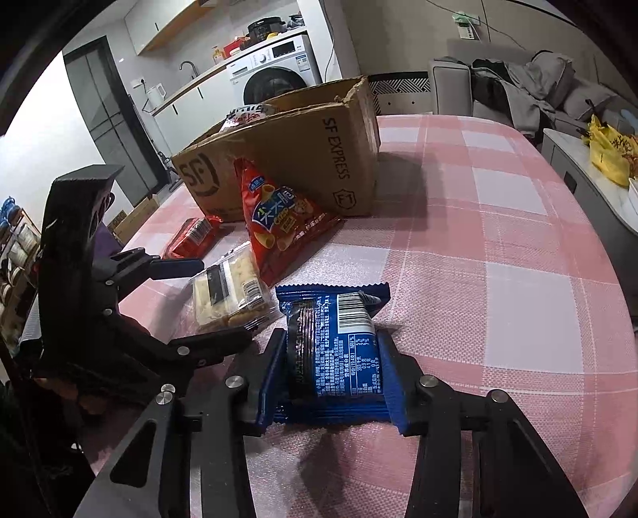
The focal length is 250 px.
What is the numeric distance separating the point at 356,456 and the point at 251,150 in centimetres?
22.6

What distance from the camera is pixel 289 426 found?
0.371 ft

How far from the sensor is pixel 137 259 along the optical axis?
17.0 cm

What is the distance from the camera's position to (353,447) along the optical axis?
0.327 feet

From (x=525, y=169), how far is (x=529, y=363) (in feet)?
0.840

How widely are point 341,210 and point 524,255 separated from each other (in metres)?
0.159

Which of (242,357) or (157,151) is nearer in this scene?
(242,357)

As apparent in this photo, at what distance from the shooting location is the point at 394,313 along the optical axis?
146 millimetres

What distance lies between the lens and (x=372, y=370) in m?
0.096

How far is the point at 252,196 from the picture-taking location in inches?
6.81

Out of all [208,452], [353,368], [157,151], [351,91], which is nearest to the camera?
[208,452]

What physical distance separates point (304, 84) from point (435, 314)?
1.667m

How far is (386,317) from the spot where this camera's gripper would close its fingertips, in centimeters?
3.8

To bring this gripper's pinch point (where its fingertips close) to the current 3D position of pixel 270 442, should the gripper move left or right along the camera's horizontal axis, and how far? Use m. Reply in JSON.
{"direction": "left", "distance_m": 0.034}

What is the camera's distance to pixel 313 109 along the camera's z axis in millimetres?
141

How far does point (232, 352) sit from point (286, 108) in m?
0.314

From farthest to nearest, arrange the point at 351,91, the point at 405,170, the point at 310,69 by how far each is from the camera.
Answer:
the point at 310,69
the point at 405,170
the point at 351,91

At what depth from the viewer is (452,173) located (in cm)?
23.0

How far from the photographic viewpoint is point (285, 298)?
135 mm

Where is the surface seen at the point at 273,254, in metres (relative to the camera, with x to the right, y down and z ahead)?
(-0.043, -0.015, 0.179)

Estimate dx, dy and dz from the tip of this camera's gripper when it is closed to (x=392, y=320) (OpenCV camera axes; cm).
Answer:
(3.7, -0.9, 1.4)

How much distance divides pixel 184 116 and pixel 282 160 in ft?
7.988

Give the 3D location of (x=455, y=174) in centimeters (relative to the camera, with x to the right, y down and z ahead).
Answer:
(13.7, -11.1, 22.9)

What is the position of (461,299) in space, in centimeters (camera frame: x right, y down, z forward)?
(8.2, 1.5, 13.9)

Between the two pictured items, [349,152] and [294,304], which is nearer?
[294,304]

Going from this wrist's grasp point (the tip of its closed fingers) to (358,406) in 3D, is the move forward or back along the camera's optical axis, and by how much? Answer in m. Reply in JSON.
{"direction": "back", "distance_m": 0.032}
